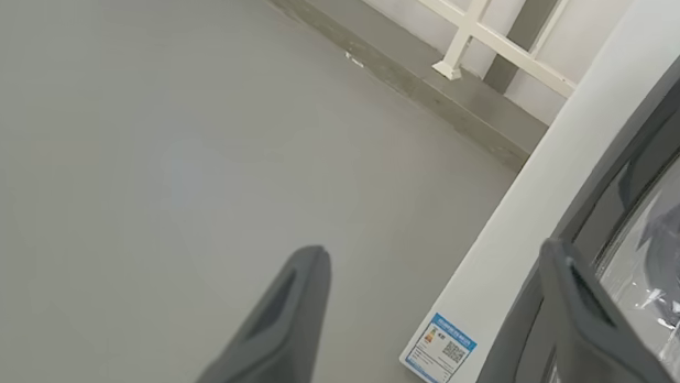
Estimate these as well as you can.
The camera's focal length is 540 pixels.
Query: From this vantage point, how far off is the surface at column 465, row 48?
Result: 1.263m
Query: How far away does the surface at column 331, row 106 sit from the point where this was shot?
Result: 1.175m
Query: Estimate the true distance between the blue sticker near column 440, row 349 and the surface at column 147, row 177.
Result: 0.482m
